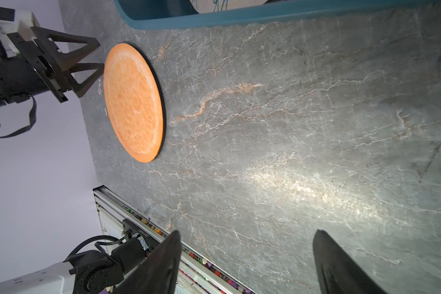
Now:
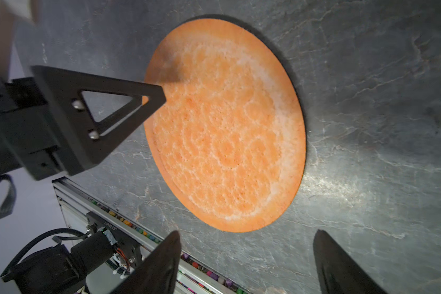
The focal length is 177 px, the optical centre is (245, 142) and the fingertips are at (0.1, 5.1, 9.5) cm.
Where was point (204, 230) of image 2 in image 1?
[228, 243]
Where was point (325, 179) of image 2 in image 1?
[332, 209]
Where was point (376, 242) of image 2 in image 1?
[376, 265]
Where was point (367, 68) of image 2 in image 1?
[364, 128]
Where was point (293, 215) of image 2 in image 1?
[306, 237]
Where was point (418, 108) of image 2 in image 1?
[404, 162]
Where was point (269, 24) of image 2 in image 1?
[287, 88]
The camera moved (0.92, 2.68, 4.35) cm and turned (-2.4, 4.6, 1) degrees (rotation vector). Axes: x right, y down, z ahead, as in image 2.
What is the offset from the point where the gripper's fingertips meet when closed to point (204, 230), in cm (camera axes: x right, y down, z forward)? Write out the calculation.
Same point in image 1: (228, 243)
Lens distortion: small
Corrected for the turn = (228, 243) rotated by (2.4, -4.6, -1) degrees = (216, 235)
Parallax in x = 216 - 204 = 12 px
Pixels from centre = 216 - 245 = -29 px
Depth = (focal length · move right - pixels from centre · move ahead) / parallax = (177 · 0.92 - (-29) · 4.35) / 12 = (162.84 - (-126.15)) / 12 = 288.99 / 12 = 24.1 cm
Right of the camera ≈ -5.6 cm
Down from the camera ≈ 11.1 cm
Offset = (right, down, depth) - fingertips = (-5.6, 11.1, 24.1) - (0.1, 5.1, 9.5) = (-5.7, 6.0, 14.6) cm
Would the fingertips close on that exact spot? no
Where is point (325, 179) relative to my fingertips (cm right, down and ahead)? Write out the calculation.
Same point in image 1: (332, 209)
Lens distortion: small, but non-square pixels can throw off triangulation
Depth by eye ≈ 15.1 cm
Right of the camera ≈ 6.8 cm
Down from the camera ≈ 2.9 cm
Offset = (right, down, depth) - fingertips = (6.8, 2.9, 15.1) - (0.1, 5.1, 9.5) = (6.7, -2.2, 5.6) cm
Would the fingertips close on that exact spot? no
